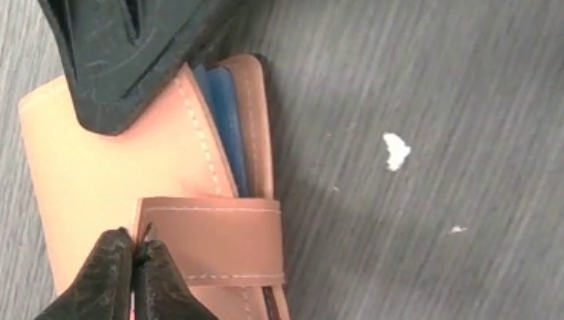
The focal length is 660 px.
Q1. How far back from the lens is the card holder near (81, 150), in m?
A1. 0.180 m

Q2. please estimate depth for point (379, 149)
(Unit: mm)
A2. 193 mm

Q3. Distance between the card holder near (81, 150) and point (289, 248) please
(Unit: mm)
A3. 69 mm

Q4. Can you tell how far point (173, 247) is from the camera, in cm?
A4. 15.2 cm

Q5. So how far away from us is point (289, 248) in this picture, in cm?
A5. 20.3 cm

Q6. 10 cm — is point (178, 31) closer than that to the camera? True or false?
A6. false

